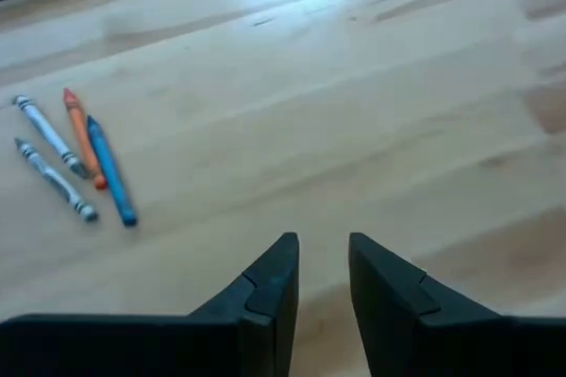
Question: To bring the grey-white crayon at column 61, row 184 and the gripper together by moving only the gripper, which way should it go in the camera view: right or left?
Answer: left

Question: Scanning the image from right to left, would you reach the grey-white crayon at column 61, row 184 before or after the gripper?
Answer: after

Question: Panning which way, left or right, would be a mistake if you want the blue crayon at column 99, row 141 centred in the shot?
Answer: right

Question: Would the orange crayon at column 75, row 111 be in the half of this photo touching the neighbouring image if the neighbour went on the right?
Answer: no

